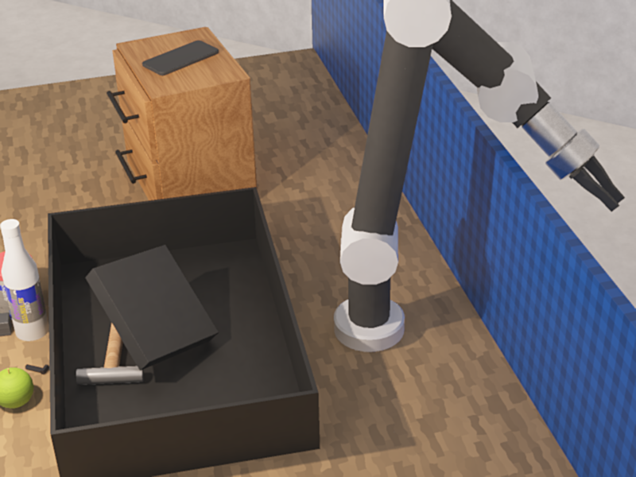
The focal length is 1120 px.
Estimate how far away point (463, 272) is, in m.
2.066
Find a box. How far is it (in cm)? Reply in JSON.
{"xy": [151, 306], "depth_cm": 190.4}
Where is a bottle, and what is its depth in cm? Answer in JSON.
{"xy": [22, 286], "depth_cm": 192.5}
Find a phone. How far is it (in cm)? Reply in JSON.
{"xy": [180, 57], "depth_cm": 225.2}
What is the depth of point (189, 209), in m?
2.164
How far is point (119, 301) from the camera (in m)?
1.872
